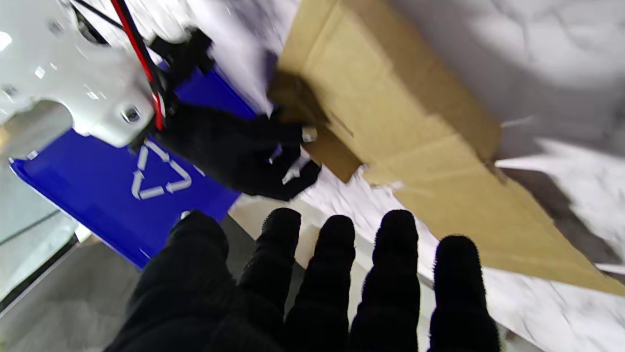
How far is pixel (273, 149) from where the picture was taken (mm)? 301 mm
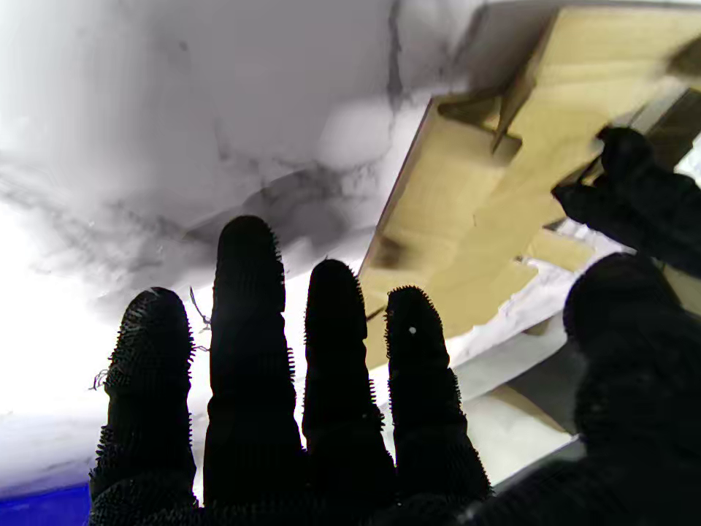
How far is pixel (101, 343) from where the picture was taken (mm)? 139 mm
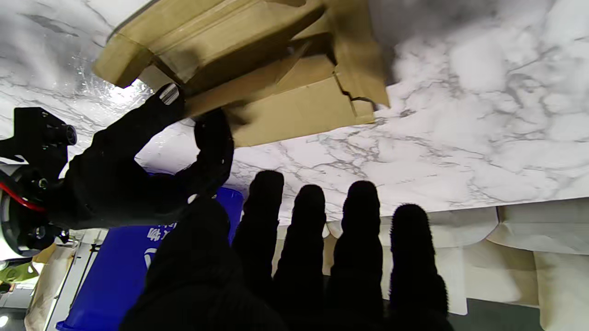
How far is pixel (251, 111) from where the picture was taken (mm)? 208 mm
